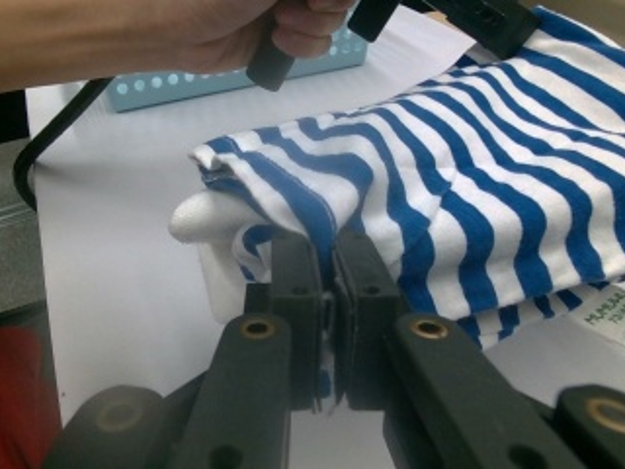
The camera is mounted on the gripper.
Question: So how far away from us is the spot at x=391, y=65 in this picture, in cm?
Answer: Approx. 46.5 centimeters.

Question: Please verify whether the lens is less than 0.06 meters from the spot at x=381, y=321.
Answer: No.

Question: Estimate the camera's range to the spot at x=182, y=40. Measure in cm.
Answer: Approx. 21.6 centimeters.

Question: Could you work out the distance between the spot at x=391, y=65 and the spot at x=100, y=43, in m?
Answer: Approx. 0.328 meters.

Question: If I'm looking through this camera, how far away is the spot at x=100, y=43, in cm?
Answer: Approx. 21.6 centimeters.

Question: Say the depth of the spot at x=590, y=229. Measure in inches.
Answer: Approx. 5.3 inches.

